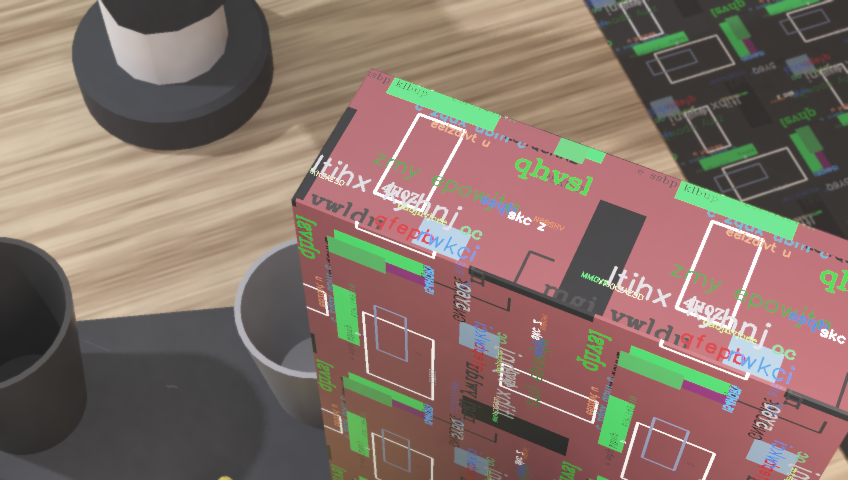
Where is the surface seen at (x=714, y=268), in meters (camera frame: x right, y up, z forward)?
(0.089, -0.009, 0.439)

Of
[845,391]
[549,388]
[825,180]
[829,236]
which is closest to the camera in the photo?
[845,391]

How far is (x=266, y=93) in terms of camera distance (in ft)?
2.79

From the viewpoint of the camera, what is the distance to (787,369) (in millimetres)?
420

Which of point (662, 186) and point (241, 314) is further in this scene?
point (241, 314)

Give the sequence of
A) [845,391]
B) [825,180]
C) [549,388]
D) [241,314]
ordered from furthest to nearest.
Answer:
[825,180]
[241,314]
[549,388]
[845,391]

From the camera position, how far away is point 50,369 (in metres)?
0.67

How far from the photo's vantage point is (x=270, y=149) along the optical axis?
839 mm

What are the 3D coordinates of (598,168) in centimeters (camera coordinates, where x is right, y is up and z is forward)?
(5.6, 2.3, 45.8)

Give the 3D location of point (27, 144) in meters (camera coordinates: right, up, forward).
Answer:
(-0.232, 0.056, 0.841)

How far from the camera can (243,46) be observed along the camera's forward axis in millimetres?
835

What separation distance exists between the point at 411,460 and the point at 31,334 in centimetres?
25.8

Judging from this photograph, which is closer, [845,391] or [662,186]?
[845,391]

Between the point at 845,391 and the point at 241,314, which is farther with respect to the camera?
the point at 241,314

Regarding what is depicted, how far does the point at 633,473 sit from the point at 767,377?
0.10 meters

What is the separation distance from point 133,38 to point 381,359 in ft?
1.12

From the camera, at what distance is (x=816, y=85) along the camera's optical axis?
165.3 cm

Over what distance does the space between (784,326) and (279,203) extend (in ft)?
1.43

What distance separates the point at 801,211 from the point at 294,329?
942mm

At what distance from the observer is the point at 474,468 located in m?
0.56

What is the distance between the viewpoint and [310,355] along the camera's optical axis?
2.493ft

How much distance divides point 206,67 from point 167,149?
0.05 meters

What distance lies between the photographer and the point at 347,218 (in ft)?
1.47
